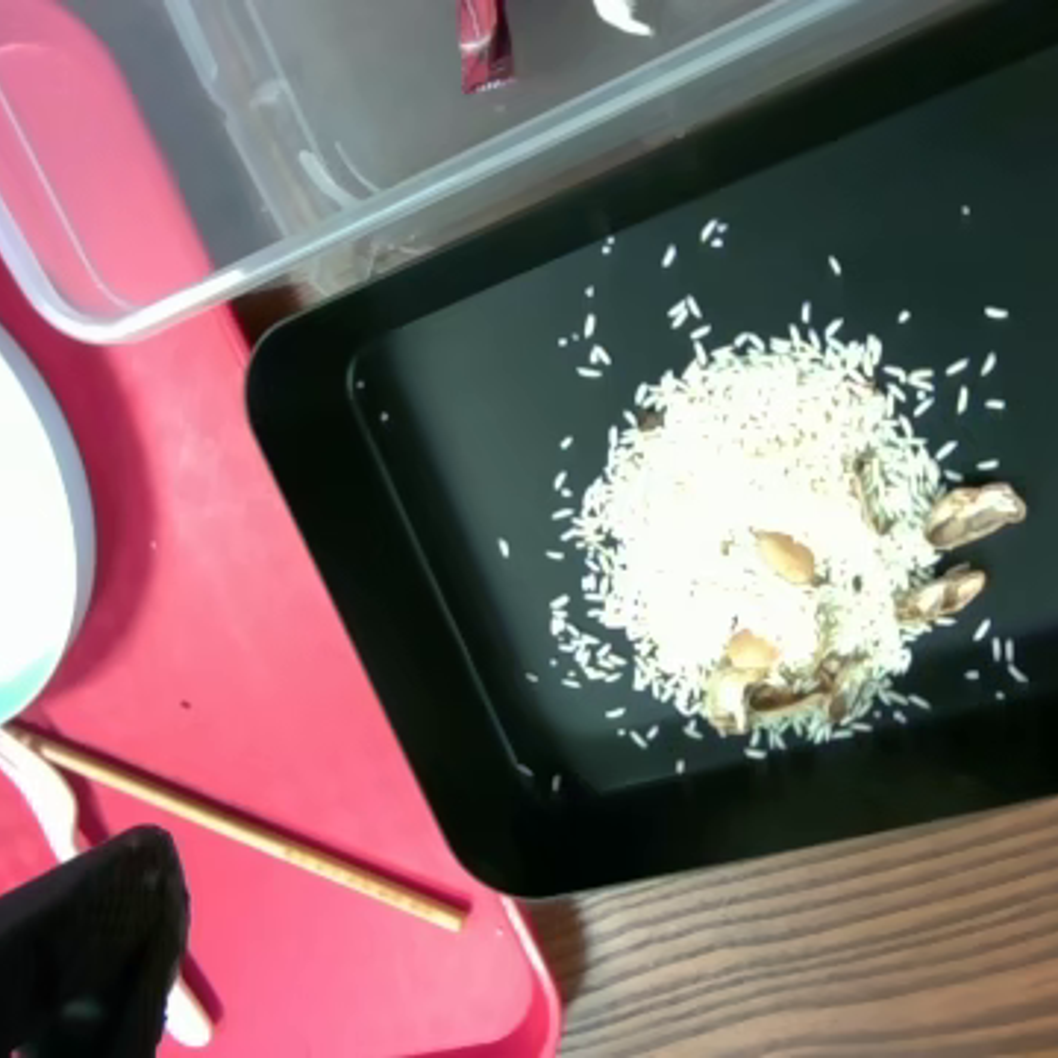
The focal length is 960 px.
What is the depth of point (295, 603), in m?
0.324
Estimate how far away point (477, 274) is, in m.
0.268
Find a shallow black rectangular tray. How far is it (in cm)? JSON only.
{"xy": [448, 794], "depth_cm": 29.5}
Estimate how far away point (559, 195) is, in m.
0.242
